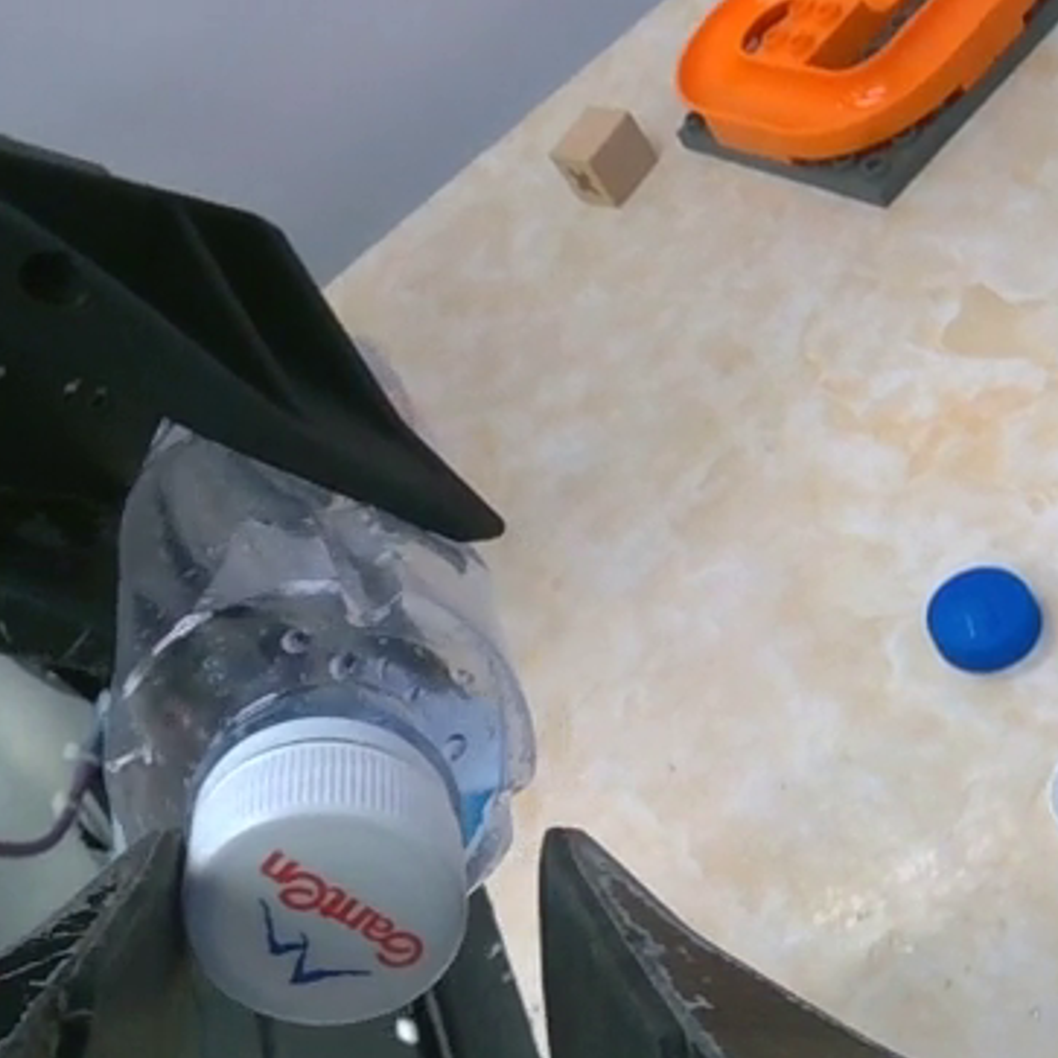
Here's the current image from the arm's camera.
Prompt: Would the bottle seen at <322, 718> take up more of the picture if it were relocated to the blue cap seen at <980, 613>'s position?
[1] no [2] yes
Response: 1

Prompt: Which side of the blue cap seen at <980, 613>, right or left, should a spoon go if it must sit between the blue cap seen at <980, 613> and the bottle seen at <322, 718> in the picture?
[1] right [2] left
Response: 2

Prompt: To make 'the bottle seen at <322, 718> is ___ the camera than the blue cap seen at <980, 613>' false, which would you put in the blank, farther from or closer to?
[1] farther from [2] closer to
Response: 1

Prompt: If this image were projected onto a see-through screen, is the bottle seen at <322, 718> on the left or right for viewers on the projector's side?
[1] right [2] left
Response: 2

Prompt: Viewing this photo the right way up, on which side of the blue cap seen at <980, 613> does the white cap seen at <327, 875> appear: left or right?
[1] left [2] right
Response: 1

